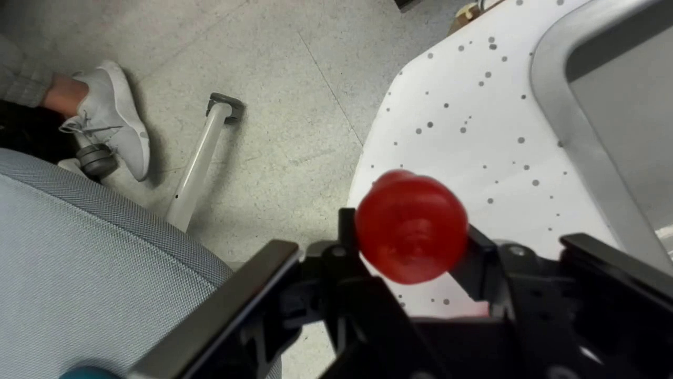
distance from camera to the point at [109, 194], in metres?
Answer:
0.360m or so.
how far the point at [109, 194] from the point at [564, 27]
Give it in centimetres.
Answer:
About 37.4cm, straight-line.
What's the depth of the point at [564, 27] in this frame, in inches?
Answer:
Maybe 7.1in.
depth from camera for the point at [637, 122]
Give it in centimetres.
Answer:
Estimated at 23.7cm.
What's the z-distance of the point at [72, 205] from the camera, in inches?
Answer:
The depth is 13.4in.
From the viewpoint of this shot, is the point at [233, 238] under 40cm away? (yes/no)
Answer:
No.
